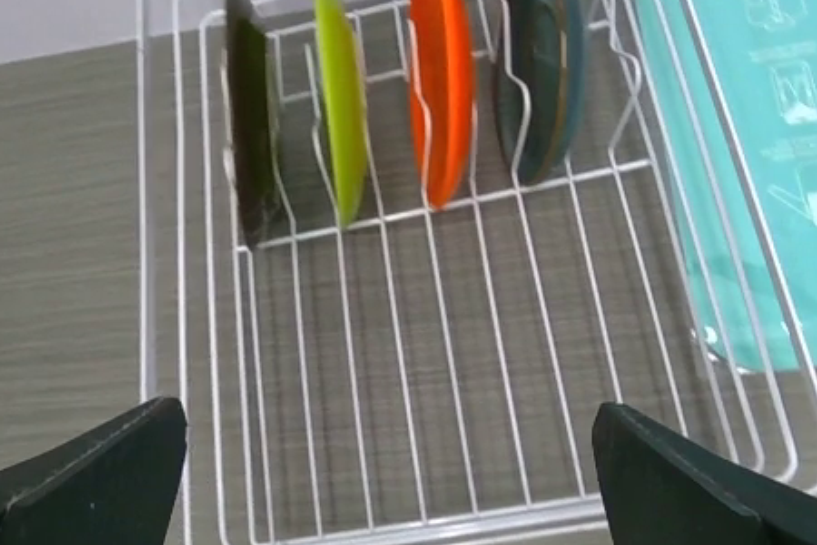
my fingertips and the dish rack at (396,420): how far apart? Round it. 29 centimeters
